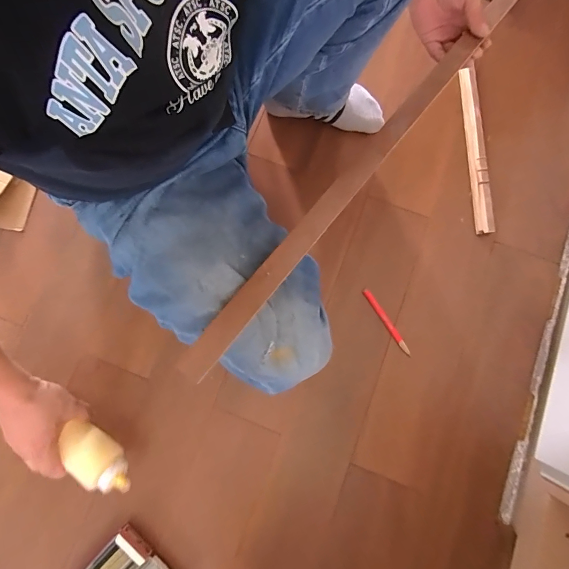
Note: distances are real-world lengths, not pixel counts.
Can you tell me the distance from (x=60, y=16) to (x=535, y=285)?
78.3cm

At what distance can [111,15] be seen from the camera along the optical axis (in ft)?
0.76

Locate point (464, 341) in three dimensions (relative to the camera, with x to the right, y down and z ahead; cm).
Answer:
(31.3, 9.7, 63.5)

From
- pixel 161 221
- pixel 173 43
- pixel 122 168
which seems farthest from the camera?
pixel 161 221

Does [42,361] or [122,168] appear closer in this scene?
[122,168]

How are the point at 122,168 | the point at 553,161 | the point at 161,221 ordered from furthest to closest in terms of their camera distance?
the point at 553,161 → the point at 161,221 → the point at 122,168

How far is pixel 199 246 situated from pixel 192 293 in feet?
0.19

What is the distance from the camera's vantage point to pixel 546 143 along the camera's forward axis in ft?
2.33

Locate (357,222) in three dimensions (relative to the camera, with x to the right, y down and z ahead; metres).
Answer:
(0.137, -0.118, 0.667)

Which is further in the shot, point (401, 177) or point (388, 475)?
point (401, 177)

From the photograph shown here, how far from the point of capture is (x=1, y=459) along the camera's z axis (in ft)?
2.05

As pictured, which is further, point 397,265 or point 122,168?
point 397,265

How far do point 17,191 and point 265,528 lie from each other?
73.4 centimetres

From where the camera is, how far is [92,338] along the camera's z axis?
64.1 cm

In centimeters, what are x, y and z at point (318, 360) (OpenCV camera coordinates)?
(4.5, 9.9, 48.8)

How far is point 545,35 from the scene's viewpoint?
0.76 m

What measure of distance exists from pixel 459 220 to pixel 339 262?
9.26 inches

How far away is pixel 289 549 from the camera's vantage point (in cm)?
58.9

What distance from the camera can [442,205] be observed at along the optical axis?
2.183 ft

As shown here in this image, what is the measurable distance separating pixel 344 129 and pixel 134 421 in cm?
64.4

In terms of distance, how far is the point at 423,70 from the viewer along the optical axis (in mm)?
680

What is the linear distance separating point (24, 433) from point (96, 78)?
460 millimetres

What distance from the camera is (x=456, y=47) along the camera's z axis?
0.50m
